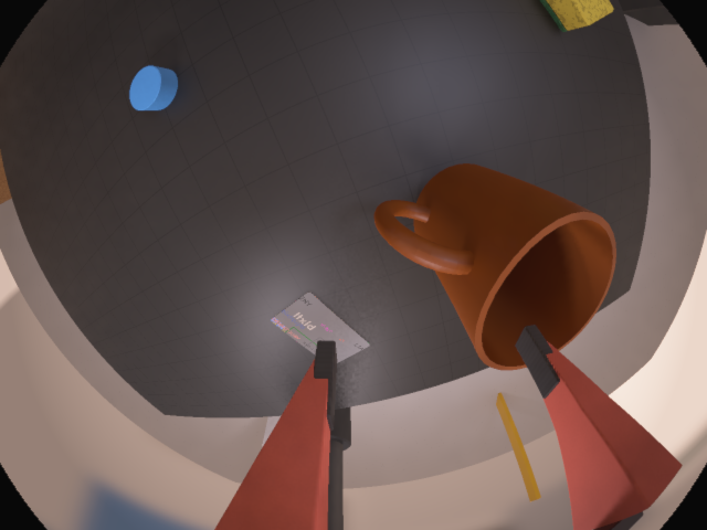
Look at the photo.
Along the viewing direction, how far away is the card at (318, 325) in centimeters? Just the number.
=> 23
What's the z-distance of the mug at (494, 245) from the camera in centimeters? Just the number.
=> 8
quick q: the cylinder at (152, 88) under 7 cm from the cam? Yes or no?
=> no
Guess how far point (563, 266) is from the lens. Give it in centimeters. Just the number.
=> 11
I want to know how far point (248, 6) is from the camera. Give it in centimeters. Just the number.
=> 10
Which is nearest the camera out of point (577, 354) and point (296, 297)?
=> point (296, 297)
how far is it the card at (318, 325) to the cylinder at (152, 88)
Give it in centimeters. Just the number.
=> 24
